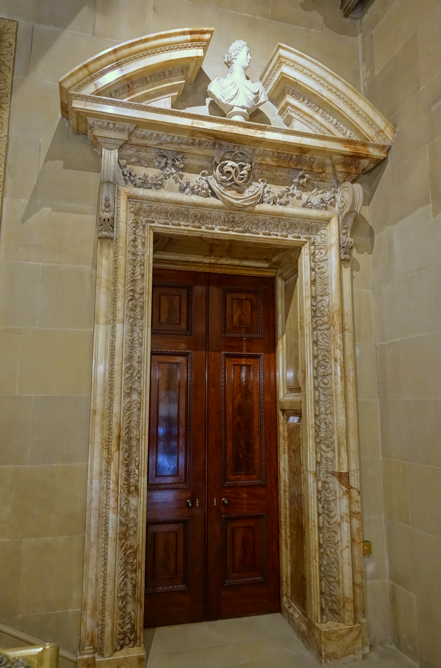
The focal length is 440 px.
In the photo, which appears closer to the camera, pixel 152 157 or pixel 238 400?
pixel 152 157

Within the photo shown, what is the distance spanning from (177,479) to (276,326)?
1.36 meters

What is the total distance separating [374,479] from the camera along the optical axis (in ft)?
9.57

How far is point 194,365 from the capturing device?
3.23 meters

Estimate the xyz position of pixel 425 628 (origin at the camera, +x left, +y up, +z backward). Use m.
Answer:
(-1.17, -1.67, -2.48)

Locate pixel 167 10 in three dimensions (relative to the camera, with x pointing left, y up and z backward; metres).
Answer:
(0.36, 2.22, -2.99)

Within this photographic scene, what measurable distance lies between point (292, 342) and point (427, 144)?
1514 millimetres

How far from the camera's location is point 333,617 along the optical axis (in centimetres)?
264

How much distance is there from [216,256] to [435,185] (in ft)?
4.98

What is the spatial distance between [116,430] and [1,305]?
0.96 metres

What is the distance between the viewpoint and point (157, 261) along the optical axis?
10.6 ft

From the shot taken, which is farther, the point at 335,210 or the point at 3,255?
the point at 335,210

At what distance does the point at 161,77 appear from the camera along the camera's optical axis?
2783mm

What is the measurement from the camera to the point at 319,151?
2.89m

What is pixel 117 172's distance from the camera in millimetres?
2633

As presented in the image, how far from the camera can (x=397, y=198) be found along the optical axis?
292cm

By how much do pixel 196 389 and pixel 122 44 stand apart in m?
2.24

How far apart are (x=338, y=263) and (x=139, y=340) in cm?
143

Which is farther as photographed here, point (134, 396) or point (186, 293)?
point (186, 293)

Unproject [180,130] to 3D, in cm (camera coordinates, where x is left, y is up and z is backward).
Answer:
(24, 124, -265)

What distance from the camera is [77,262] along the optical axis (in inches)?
102
